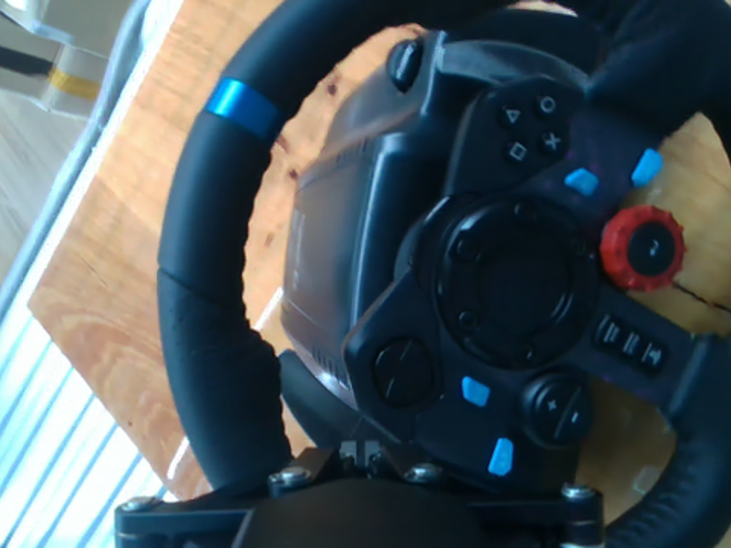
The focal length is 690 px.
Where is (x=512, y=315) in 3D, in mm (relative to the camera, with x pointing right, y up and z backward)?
(57, -16, -265)

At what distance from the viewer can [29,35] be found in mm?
1603

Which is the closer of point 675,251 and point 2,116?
point 675,251

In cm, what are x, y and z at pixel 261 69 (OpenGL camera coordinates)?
(-3.5, 6.9, -23.1)

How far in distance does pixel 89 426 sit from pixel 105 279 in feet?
0.457

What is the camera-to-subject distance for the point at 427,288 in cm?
26.1

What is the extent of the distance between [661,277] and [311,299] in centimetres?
18.4

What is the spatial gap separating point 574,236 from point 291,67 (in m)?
0.123

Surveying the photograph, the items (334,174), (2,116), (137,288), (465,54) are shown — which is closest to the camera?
(465,54)

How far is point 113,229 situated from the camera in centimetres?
64.2

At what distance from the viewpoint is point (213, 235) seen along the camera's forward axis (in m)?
0.231

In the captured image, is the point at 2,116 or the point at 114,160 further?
the point at 2,116

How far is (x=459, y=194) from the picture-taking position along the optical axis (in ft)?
0.856

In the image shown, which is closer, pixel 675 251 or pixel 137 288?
pixel 675 251

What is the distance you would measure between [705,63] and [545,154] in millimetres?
72

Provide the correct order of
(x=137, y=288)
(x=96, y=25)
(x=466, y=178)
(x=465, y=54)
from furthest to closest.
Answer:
(x=96, y=25) > (x=137, y=288) > (x=465, y=54) > (x=466, y=178)

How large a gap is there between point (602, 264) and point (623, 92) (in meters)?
0.067

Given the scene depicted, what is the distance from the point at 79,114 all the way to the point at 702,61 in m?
1.766

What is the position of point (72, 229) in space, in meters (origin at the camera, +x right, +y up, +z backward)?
(-0.284, 0.044, -0.670)

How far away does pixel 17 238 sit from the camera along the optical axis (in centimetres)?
210.4

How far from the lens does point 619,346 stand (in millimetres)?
277

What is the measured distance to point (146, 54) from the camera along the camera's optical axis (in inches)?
24.83

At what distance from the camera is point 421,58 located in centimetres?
33.8
